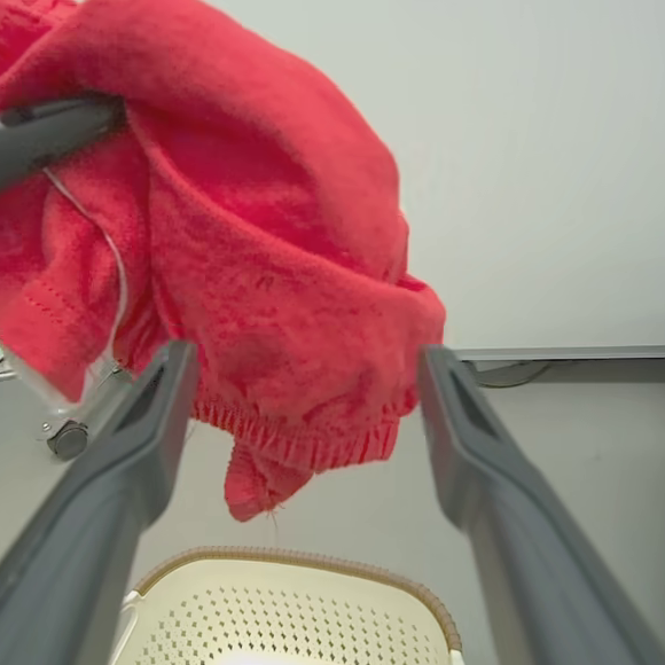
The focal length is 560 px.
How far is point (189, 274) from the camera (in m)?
0.140
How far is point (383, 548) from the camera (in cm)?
67.3
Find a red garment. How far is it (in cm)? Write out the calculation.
Location: (236, 193)
Opposite edges: (53, 383), (291, 55)
Size in pixels = √((291 − 53)² + (383 − 55)²) = 405 px
Physical size ≈ 9.8 cm
Depth = focal length × physical size / size in pixels = 560 × 9.8 / 405 = 13.6 cm
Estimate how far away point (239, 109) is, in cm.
12.3
